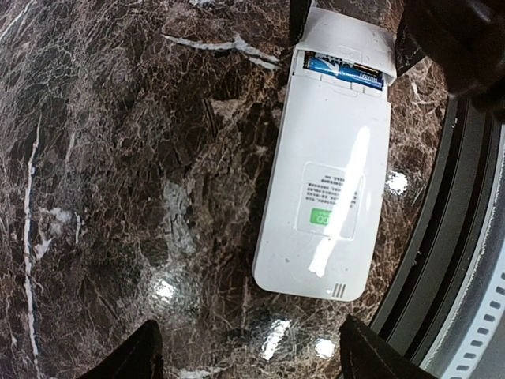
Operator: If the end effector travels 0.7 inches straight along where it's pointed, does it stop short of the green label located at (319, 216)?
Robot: Yes.
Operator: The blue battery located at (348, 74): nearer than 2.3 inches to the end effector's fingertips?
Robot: No.
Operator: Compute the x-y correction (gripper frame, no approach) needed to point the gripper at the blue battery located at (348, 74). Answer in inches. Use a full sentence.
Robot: To center the blue battery located at (348, 74) on the tool axis, the gripper moves 1.9 inches to the right and 3.6 inches up.
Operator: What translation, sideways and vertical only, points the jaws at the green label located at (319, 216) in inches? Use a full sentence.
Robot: The lateral and vertical move bringing the gripper in line with the green label located at (319, 216) is 1.2 inches to the right and 1.1 inches up.
